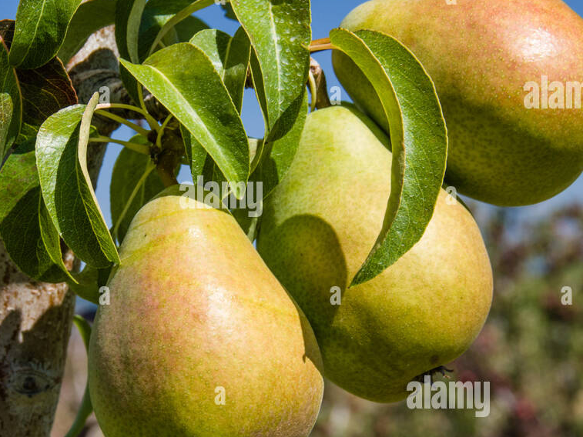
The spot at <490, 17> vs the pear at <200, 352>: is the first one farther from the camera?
Yep.

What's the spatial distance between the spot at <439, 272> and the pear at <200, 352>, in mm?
90 mm.

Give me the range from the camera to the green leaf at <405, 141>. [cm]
37.0 cm.

